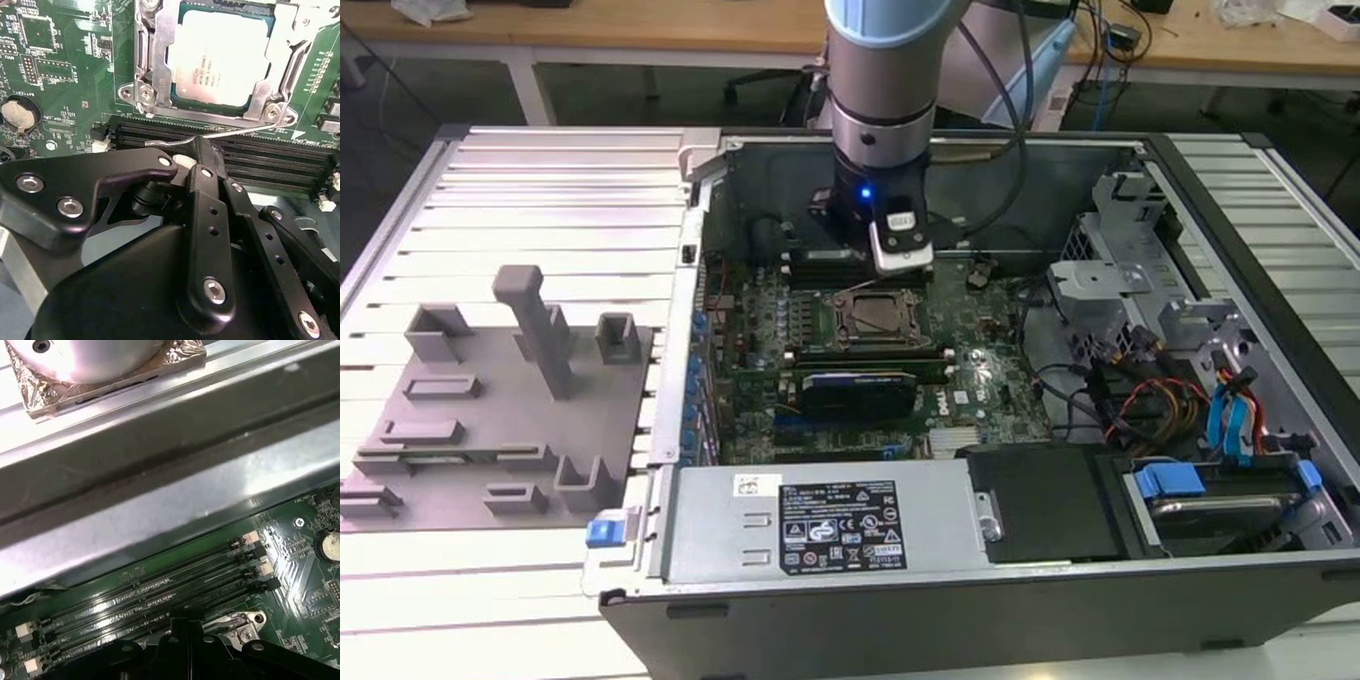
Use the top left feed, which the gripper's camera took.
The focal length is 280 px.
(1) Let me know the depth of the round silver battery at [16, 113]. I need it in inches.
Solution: ~6.9 in.
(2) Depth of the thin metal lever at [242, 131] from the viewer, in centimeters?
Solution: ~16.9 cm.
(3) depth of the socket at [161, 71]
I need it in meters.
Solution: ~0.144 m.
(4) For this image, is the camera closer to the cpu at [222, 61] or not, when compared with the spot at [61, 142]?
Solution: Yes.
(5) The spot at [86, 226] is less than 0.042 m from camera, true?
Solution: No.
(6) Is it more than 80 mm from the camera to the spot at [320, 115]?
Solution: Yes.
